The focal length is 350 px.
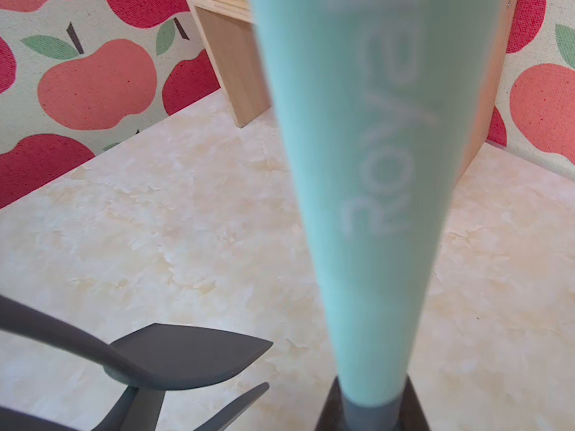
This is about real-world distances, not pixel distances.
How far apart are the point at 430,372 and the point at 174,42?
71.0 cm

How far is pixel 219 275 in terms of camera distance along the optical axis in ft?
1.56

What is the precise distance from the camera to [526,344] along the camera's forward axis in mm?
324

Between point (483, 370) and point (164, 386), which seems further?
point (483, 370)

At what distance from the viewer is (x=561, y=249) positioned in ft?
1.22

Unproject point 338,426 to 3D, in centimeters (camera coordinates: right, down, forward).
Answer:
(1.1, 3.8, 7.0)

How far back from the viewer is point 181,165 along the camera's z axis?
2.075ft

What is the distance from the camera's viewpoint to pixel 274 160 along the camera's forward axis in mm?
593

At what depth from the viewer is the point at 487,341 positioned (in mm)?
337

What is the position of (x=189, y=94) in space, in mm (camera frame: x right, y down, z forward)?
(-199, -245, 805)

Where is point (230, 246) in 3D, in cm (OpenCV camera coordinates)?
(-6.9, 3.8, 50.0)

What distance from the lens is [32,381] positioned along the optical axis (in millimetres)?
453

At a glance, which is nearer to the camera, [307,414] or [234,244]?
[307,414]

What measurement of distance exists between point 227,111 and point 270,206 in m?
0.27

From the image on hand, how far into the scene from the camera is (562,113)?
0.41 m

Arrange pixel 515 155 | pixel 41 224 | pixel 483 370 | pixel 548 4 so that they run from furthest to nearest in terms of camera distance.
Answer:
pixel 41 224 → pixel 515 155 → pixel 548 4 → pixel 483 370

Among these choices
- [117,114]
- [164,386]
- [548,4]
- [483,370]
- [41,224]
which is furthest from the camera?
[117,114]

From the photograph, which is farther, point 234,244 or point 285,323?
point 234,244

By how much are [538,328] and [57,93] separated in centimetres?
78.2

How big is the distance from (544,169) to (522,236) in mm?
129

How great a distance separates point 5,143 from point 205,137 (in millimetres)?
297

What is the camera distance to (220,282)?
18.50 inches

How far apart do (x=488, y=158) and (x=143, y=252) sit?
0.51 meters
